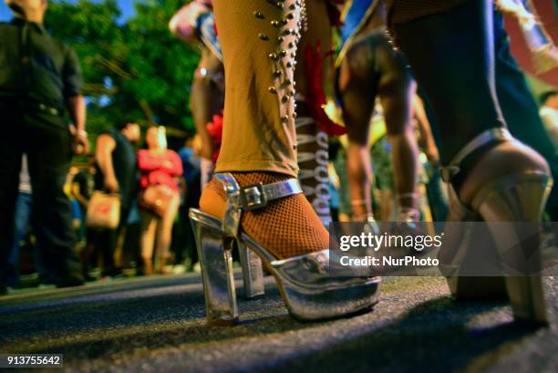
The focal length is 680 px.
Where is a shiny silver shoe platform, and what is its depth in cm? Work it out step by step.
Position in the image: (286, 273)
Endpoints: (190, 216), (363, 311)
Size in pixels = sqrt((363 - 190)^2 + (311 - 216)^2) = 197 px
Actual size: about 23.8 cm
Distance = focal length * actual size / size in pixels = 680 * 23.8 / 197 = 82.2 cm
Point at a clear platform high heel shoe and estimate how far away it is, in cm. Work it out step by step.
Position in the image: (499, 209)
Endpoints: (493, 129), (515, 318)
Size in pixels = sqrt((515 - 493)^2 + (318 - 129)^2) = 190 px
Actual size: about 21.0 cm
Distance = focal length * actual size / size in pixels = 680 * 21.0 / 190 = 75.2 cm
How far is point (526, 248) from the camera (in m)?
0.730
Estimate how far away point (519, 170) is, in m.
0.748
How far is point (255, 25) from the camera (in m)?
0.840
